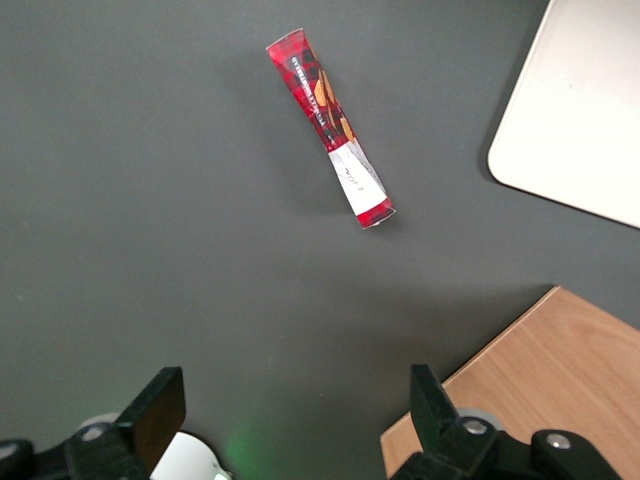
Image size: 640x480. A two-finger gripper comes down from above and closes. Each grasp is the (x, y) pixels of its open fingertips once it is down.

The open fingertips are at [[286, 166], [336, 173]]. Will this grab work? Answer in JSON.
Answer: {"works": false, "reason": "finger_hits_object"}

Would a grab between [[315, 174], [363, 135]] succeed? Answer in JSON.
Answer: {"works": true}

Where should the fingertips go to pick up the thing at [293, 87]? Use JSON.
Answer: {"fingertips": [[313, 146], [348, 126]]}

